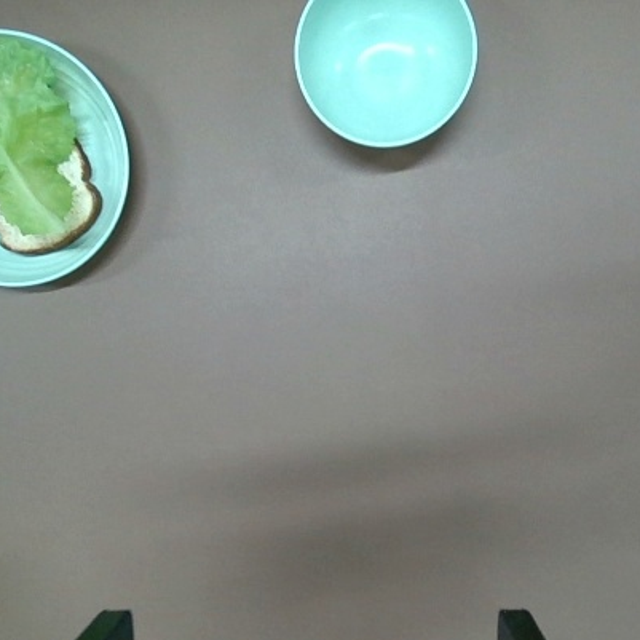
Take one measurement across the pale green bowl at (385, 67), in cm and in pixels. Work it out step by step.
Physical size ≈ 13.2 cm
Edges: (297, 73), (473, 73)
Apparent size = 473 − 297 = 176 px
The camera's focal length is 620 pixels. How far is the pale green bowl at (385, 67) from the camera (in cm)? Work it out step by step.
Distance from the camera = focal length × physical size ÷ apparent size = 620 × 13.2 ÷ 176 = 46.5 cm
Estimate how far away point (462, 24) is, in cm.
45.8
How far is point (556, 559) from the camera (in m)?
0.553
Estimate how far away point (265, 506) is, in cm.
54.9
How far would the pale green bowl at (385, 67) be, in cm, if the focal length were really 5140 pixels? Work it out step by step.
Distance from the camera = focal length × physical size ÷ apparent size = 5140 × 13.2 ÷ 176 = 385.5 cm
